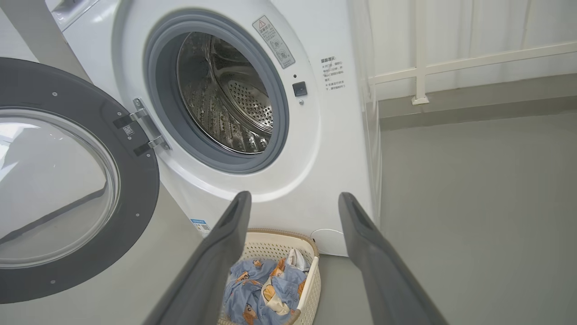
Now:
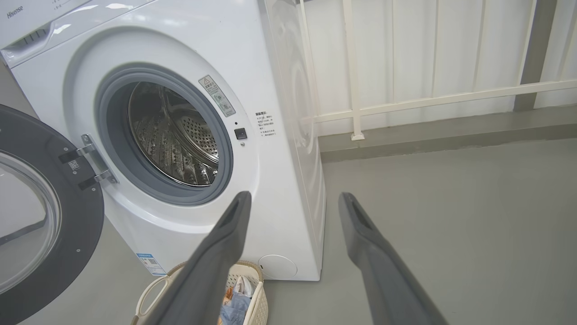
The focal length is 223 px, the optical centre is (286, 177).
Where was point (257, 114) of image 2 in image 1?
[323, 61]
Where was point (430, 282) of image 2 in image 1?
[516, 272]
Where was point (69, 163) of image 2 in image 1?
[124, 128]
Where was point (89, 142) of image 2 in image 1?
[141, 107]
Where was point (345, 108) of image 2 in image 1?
[407, 65]
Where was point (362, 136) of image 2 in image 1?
[426, 99]
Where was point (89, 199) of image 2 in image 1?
[144, 165]
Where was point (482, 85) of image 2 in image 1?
out of view
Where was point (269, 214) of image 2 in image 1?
[328, 185]
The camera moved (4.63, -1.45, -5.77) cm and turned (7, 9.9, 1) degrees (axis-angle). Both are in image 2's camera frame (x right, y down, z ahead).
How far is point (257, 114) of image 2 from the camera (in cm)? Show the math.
Same point in image 1: (323, 61)
Lens distortion: small
Without the rotation = (323, 61) rotated by (-7, -9.9, -1) degrees = (282, 95)
Disparity in x = 282 - 257 = 25 px
Pixels from centre = 282 - 286 = -4 px
Depth = (focal length * move right - pixels from centre * move ahead) / disparity = (223 * 4.63 - (-4) * (-5.77)) / 25 = (1032.49 - 23.08) / 25 = 1009.41 / 25 = 40.4 cm
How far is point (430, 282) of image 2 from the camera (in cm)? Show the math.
Same point in image 1: (516, 272)
Lens distortion: too large to triangulate
Estimated depth ≈ 56.5 cm
